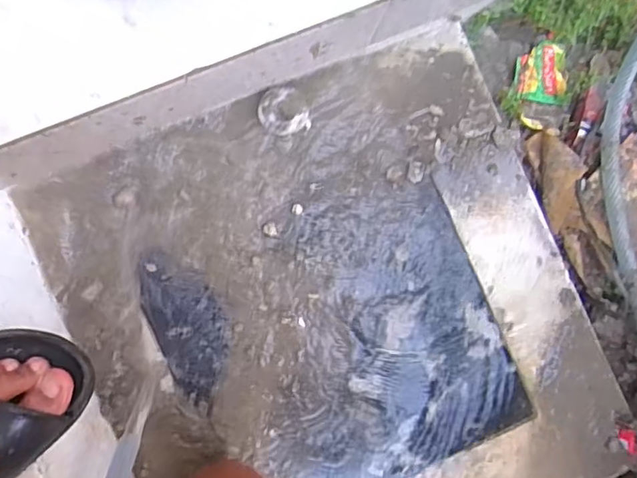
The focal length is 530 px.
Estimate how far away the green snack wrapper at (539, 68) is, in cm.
62.9
